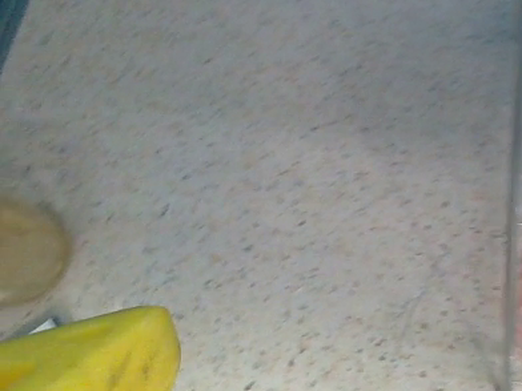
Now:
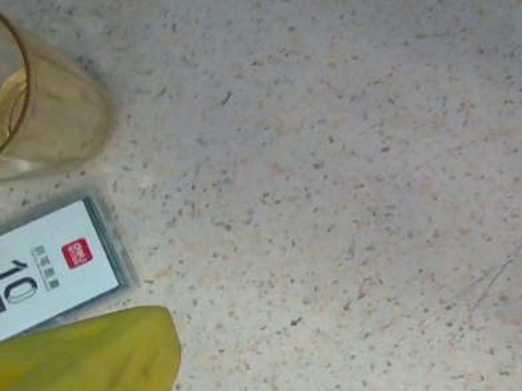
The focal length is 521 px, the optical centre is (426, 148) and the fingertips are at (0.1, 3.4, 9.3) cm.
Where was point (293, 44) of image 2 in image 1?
[213, 156]
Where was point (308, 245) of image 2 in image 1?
[250, 316]
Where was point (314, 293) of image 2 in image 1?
[261, 357]
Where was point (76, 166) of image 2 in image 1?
[43, 292]
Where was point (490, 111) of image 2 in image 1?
[381, 174]
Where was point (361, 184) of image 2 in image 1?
[287, 255]
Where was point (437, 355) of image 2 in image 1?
[377, 388]
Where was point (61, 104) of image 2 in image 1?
[24, 235]
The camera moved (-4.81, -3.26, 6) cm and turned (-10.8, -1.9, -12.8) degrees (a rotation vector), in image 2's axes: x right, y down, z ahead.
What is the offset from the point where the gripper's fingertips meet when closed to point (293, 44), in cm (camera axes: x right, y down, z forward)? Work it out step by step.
Match in image 1: (213, 156)
Lens distortion: small
Without the rotation = (213, 156) rotated by (10.8, 1.9, 12.8) degrees = (243, 12)
Disparity in x = 243 - 293 = -50 px
Pixels from centre = 243 - 426 = -183 px
Depth = (focal length * move right - pixels from centre * move ahead) / disparity = (521 * (-4.81) - (-183) * 6) / (-50) = (-2506.01 - (-1098)) / (-50) = -1408.01 / (-50) = 28.2 cm
Right of the camera = (x - centre x) * depth / focal length = (293 - 426) * 28.2 / 521 = -7.2 cm
Down from the camera = (y - centre y) * depth / focal length = (44 - 148) * 28.2 / 521 = -5.6 cm
From the fingertips = (right, down, depth) - fingertips = (-7.2, -5.6, 28.2) - (0.1, 3.4, 9.3) = (-7.3, -9.0, 18.9) cm
Is that point where the fingertips would close? no
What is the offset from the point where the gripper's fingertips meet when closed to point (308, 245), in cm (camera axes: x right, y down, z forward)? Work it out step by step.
Match in image 1: (250, 316)
Lens distortion: small
Without the rotation = (250, 316) rotated by (10.8, 1.9, 12.8) degrees = (254, 173)
Disparity in y = 173 - 245 = -72 px
Pixels from centre = 173 - 148 = 25 px
Depth = (focal length * move down - pixels from centre * move ahead) / disparity = (521 * (-3.26) - 25 * 6) / (-72) = (-1698.46 - 150) / (-72) = -1848.46 / (-72) = 25.7 cm
Right of the camera = (x - centre x) * depth / focal length = (308 - 426) * 25.7 / 521 = -5.8 cm
Down from the camera = (y - centre y) * depth / focal length = (245 - 148) * 25.7 / 521 = 4.8 cm
From the fingertips = (right, down, depth) - fingertips = (-5.8, 4.8, 25.7) - (0.1, 3.4, 9.3) = (-5.9, 1.4, 16.4) cm
Is that point where the fingertips would close? no
